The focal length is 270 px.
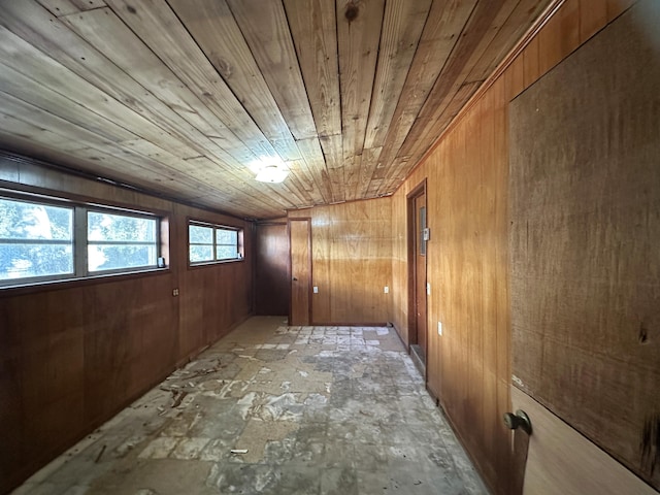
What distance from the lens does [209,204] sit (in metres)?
3.88

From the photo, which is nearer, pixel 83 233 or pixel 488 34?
pixel 488 34

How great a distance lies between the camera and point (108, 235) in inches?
98.5

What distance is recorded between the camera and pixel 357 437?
2.03m

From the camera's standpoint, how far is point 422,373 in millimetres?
2951

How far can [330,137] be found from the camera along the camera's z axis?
189 cm

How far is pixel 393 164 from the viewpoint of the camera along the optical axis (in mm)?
2787

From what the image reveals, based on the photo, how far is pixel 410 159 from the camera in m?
2.67

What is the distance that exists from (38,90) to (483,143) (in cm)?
206

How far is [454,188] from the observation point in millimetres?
1956

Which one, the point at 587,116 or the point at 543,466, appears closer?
the point at 587,116

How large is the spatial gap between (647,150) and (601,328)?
410 mm

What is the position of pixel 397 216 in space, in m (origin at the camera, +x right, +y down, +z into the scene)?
(1.07, -0.50, 4.30)

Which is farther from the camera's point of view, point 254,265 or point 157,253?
point 254,265

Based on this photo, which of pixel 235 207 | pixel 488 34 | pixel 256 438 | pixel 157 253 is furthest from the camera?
pixel 235 207

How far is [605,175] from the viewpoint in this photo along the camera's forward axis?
639 mm

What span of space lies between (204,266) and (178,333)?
1015mm

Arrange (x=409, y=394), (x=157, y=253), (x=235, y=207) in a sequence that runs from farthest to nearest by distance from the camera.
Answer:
(x=235, y=207)
(x=157, y=253)
(x=409, y=394)

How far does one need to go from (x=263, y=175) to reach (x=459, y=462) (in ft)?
8.41

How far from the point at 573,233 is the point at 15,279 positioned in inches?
114

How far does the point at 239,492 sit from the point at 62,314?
1754 millimetres

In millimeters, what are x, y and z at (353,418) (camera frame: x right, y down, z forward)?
(193, 1421, 2254)

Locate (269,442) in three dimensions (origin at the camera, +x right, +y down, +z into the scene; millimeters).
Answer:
(-444, 1437, 1991)
